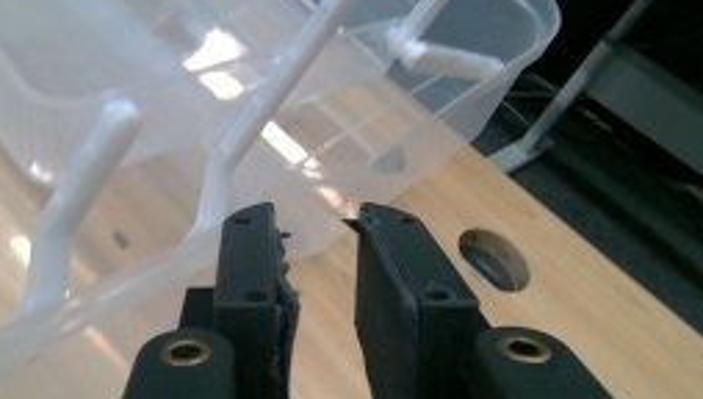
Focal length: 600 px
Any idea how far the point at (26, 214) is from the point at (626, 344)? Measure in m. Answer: approx. 0.350 m
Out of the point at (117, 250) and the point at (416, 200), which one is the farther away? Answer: the point at (416, 200)
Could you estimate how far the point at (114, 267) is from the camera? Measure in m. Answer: approx. 0.271 m
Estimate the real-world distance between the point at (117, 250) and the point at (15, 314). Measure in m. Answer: approx. 0.056 m
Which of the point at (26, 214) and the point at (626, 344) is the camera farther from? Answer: the point at (626, 344)
